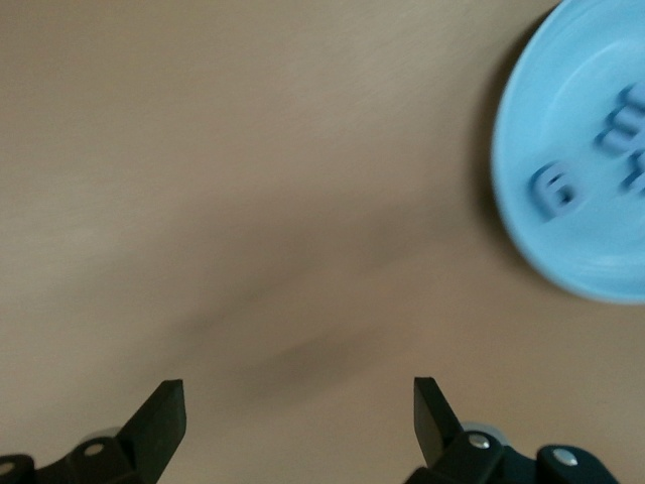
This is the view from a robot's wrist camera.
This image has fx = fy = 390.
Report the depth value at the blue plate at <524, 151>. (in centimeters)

23.8 centimeters

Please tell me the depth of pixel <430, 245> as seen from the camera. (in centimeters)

25.7 centimeters

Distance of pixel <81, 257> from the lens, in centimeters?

25.5 centimeters

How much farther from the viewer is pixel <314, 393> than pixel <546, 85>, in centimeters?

5.3 centimeters

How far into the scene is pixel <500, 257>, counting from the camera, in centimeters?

26.0 centimeters

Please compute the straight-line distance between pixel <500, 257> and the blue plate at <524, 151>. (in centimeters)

6.9 centimeters

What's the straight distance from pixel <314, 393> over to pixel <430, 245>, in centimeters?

13.5 centimeters

